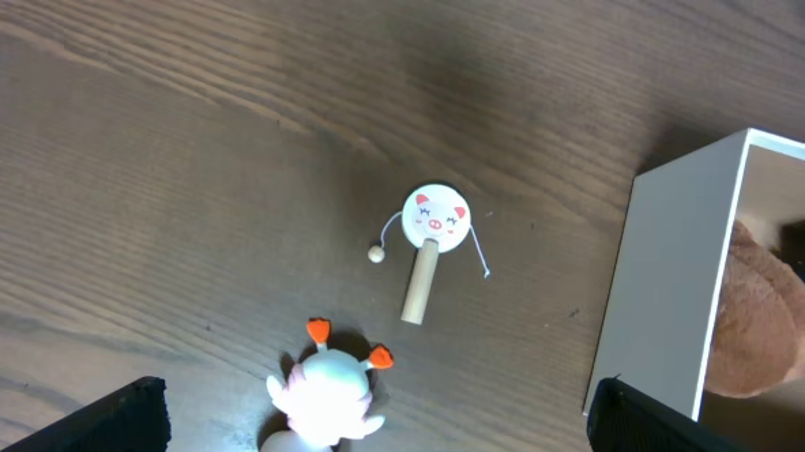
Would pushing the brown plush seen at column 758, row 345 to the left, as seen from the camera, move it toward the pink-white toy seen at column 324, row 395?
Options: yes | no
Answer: yes
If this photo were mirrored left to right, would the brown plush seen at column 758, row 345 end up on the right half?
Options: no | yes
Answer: no
